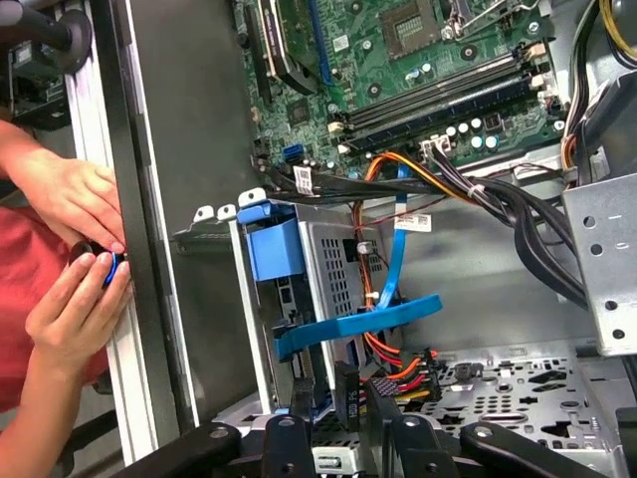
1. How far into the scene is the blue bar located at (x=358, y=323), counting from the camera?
Looking through the camera, the blue bar located at (x=358, y=323) is about 155 mm away.
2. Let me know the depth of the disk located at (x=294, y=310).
The camera sees the disk located at (x=294, y=310) at a depth of 206 mm.
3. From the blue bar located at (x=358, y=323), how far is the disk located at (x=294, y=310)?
The estimated distance from the disk located at (x=294, y=310) to the blue bar located at (x=358, y=323) is 58 mm.
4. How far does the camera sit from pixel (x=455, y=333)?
The camera is separated from pixel (x=455, y=333) by 319 mm.
